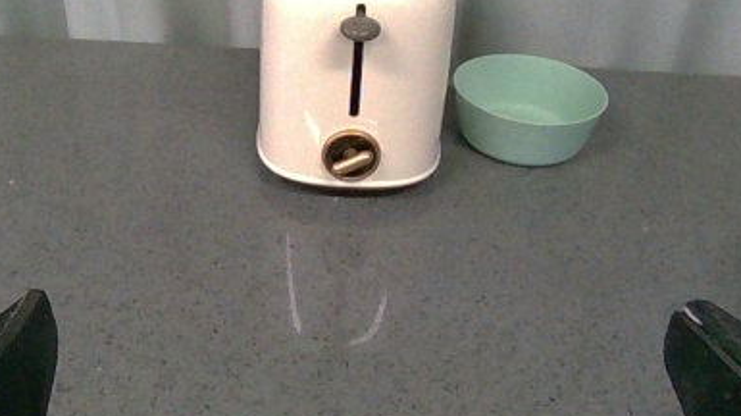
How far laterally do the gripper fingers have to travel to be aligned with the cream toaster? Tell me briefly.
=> Should be 0.034 metres right.
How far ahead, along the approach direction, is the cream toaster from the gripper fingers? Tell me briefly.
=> Still 0.363 metres.
